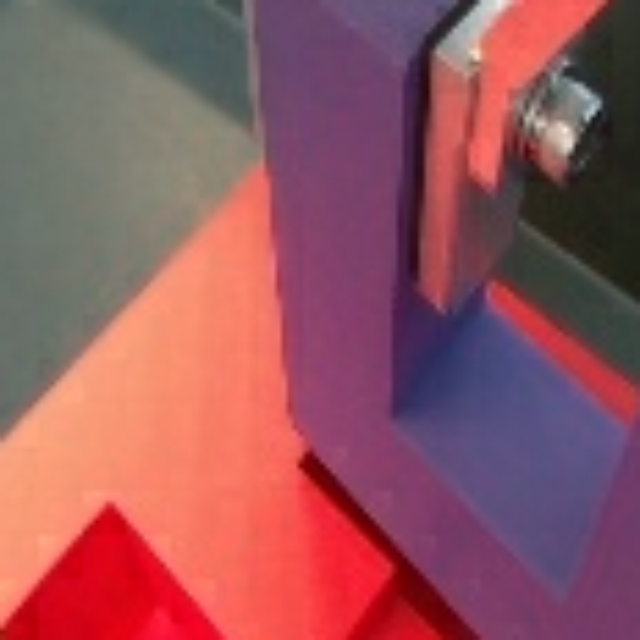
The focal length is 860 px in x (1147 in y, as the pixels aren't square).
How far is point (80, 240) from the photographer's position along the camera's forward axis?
32.7 centimetres

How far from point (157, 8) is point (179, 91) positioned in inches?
1.84

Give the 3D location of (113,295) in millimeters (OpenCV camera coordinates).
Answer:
(-75, -7, 312)

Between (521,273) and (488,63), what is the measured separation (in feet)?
0.622

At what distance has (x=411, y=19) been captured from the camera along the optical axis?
118 millimetres

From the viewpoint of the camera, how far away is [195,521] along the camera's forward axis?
0.666 feet

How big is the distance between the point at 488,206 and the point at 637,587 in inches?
1.95

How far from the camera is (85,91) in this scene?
369mm

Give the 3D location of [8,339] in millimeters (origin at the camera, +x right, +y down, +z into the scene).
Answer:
(-111, 5, 308)

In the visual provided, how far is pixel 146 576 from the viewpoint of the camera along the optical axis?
0.230 metres

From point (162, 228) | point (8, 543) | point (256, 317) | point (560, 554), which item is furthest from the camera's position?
point (162, 228)

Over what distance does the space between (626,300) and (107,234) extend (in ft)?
0.614

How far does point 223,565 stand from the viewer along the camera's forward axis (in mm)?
197

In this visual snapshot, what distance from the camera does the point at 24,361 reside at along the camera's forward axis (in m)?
0.301

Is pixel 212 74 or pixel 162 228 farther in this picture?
pixel 212 74

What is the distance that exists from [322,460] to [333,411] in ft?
0.059

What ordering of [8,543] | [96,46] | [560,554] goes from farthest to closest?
[96,46] > [8,543] > [560,554]

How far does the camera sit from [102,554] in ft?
0.702

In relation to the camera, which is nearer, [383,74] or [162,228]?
[383,74]

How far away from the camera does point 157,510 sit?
8.09 inches

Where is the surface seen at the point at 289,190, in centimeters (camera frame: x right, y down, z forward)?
(-0.5, -1.7, 15.3)

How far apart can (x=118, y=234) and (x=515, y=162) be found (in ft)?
0.760

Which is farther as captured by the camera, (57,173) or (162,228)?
(57,173)
